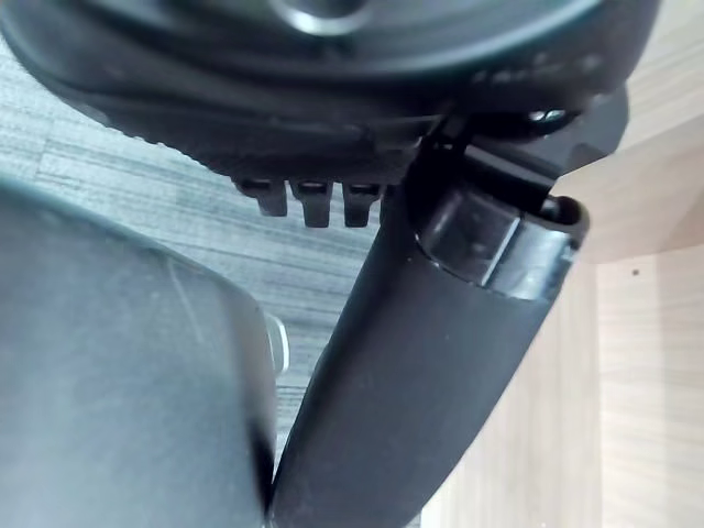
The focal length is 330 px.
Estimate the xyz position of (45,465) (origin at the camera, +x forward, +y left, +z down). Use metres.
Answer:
(0.044, 0.044, 0.025)

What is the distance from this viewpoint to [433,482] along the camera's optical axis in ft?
0.21

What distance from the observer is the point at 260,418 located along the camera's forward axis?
83mm

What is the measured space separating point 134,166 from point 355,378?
0.55m

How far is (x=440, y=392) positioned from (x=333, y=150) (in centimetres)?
4.7

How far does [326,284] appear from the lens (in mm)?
545

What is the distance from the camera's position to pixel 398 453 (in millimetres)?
60

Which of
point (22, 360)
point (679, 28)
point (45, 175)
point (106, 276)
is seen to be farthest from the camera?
point (45, 175)

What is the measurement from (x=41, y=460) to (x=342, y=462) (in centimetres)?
4.9

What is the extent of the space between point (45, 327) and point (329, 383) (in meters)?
0.05

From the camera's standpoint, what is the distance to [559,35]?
3.7cm

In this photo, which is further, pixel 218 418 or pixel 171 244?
pixel 171 244

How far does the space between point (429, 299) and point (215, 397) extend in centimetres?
4.9

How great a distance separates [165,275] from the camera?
71mm

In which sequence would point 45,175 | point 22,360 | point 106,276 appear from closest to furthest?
1. point 22,360
2. point 106,276
3. point 45,175

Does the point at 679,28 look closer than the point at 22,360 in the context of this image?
No

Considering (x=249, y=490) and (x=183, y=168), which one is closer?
(x=249, y=490)

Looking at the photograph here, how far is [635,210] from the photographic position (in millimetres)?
460

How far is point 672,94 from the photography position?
0.28 metres

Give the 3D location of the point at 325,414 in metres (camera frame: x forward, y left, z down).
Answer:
(0.061, 0.007, 0.025)

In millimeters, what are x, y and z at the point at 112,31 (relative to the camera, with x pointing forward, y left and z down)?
(35, 27, -27)

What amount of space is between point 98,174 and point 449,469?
56.2 cm

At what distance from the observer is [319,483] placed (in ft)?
0.22
